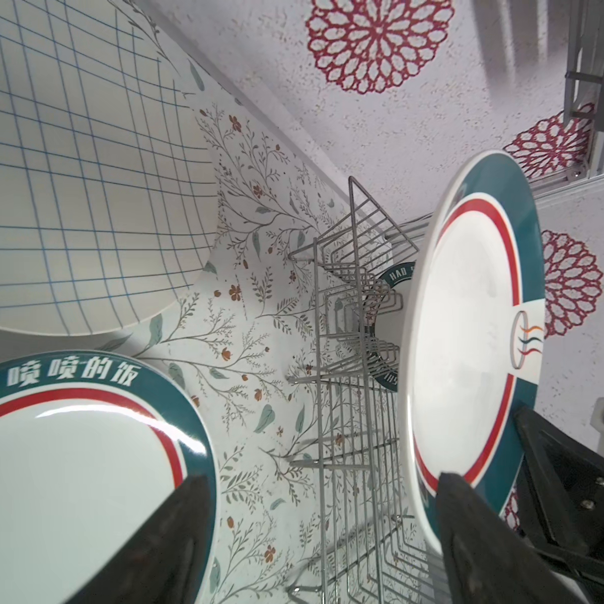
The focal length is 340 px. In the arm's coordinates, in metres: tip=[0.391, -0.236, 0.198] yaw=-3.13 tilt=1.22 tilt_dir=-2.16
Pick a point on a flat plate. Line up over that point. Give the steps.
Flat plate: pixel (25, 497)
Where the gripper would land: (45, 476)
Gap right in the picture ≈ -0.007 m
Gap up in the picture ≈ -0.009 m
Picture right, in the arm's axes = (cos(yaw), sin(yaw)) = (cos(-3.13), sin(-3.13)) = (-1.000, -0.012)
Picture up, in the arm's axes = (-sin(yaw), cos(yaw)) = (0.012, -1.000)
Move = gap right · picture right + gap up · picture up = -0.007 · (-1.000, -0.012) + (-0.009) · (0.012, -1.000) = (0.007, 0.009) m
Target = tip + move = (0.391, -0.236) + (0.007, 0.009) = (0.398, -0.227) m
Length of the move = √(0.007² + 0.009²) = 0.011 m
Lined up to begin with (within 0.02 m)? 0.011 < 0.02, so yes
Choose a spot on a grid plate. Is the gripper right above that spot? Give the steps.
Grid plate: pixel (25, 156)
Where the gripper would land: (45, 476)
Gap right in the picture ≈ -0.061 m
Gap up in the picture ≈ 0.168 m
Picture right, in the arm's axes = (cos(yaw), sin(yaw)) = (cos(-3.13), sin(-3.13)) = (-1.000, -0.012)
Picture up, in the arm's axes = (-sin(yaw), cos(yaw)) = (0.012, -1.000)
Move = gap right · picture right + gap up · picture up = -0.061 · (-1.000, -0.012) + 0.168 · (0.012, -1.000) = (0.063, -0.167) m
Target = tip + move = (0.391, -0.236) + (0.063, -0.167) = (0.454, -0.403) m
Length of the move = √(0.063² + (-0.167)²) = 0.178 m
Lined up (within 0.02 m)? 0.178 ≥ 0.02, so no
